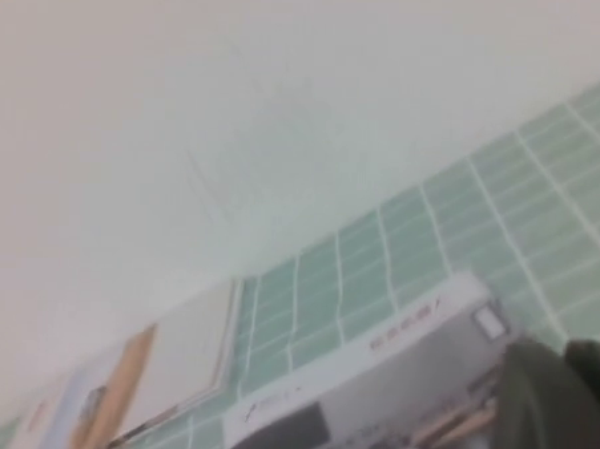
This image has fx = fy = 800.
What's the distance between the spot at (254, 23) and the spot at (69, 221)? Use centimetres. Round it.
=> About 28 centimetres.
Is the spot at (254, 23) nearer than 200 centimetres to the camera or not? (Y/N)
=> Y.
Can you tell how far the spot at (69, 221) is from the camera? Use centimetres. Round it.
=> About 83 centimetres.
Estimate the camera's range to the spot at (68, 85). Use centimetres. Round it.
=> About 77 centimetres.
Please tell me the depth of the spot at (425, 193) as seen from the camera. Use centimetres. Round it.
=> About 78 centimetres.
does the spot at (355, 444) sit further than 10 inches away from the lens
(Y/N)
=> Y.
